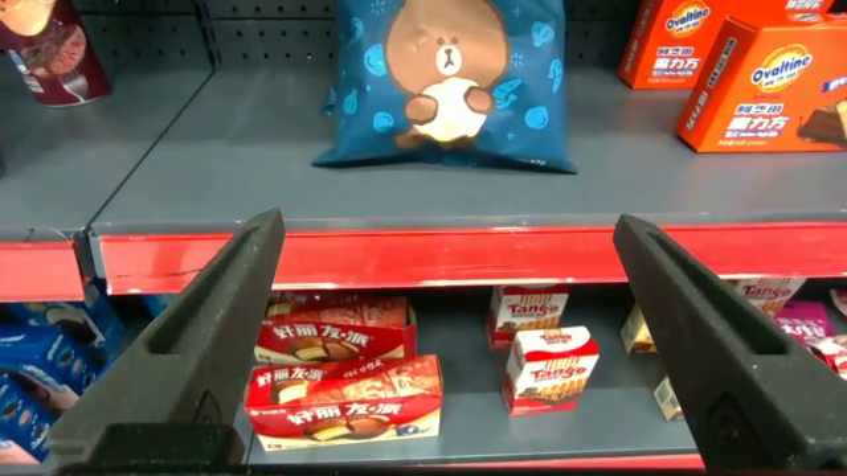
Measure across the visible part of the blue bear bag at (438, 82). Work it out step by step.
True size ≈ 17.4 cm
Endpoints: (336, 80), (563, 86)
Size in the image = √((563 − 336)² + (86 − 80)²) = 227 px
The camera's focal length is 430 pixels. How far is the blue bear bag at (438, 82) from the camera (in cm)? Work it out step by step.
Depth = focal length × true size / size in the image = 430 × 17.4 / 227 = 33.0 cm
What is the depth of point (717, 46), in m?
0.347
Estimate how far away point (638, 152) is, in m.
0.382
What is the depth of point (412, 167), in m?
0.353
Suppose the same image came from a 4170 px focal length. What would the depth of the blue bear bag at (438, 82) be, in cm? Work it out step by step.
Depth = focal length × true size / size in the image = 4170 × 17.4 / 227 = 319.6 cm
